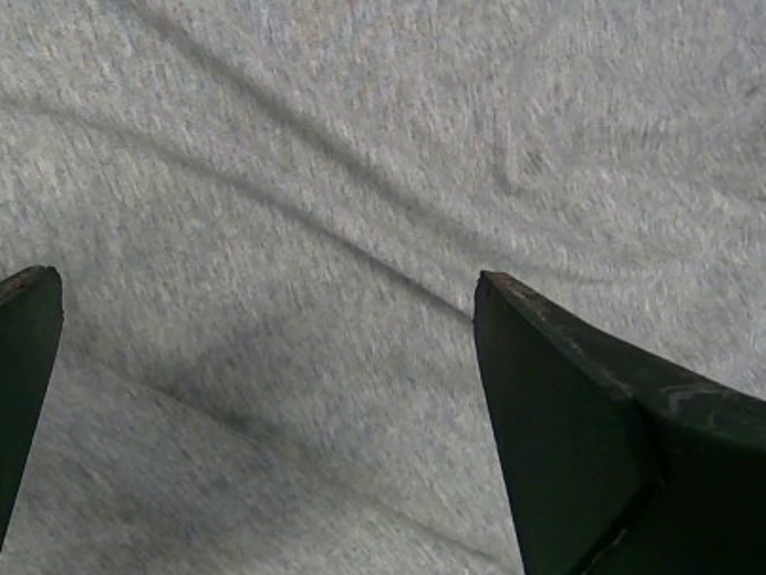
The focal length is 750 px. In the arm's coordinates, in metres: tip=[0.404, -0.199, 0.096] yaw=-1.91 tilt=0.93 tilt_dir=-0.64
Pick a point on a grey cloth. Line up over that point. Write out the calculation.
Grey cloth: pixel (277, 40)
Where the gripper would land: (177, 256)
Offset right in the picture ≈ 0.030 m
Offset up in the picture ≈ 0.067 m
Picture right, in the arm's axes = (cos(yaw), sin(yaw)) = (cos(-1.91), sin(-1.91)) = (-0.333, -0.943)
Picture up, in the arm's axes = (-sin(yaw), cos(yaw)) = (0.943, -0.333)
Move = offset right * picture right + offset up * picture up = 0.030 * (-0.333, -0.943) + 0.067 * (0.943, -0.333) = (0.053, -0.051) m
New position = tip + move = (0.404, -0.199) + (0.053, -0.051) = (0.457, -0.250) m
Distance to move = sqrt(0.053^2 + (-0.051)^2) = 0.074 m
Lined up to begin with (within 0.02 m)? 0.074 >= 0.02, so no
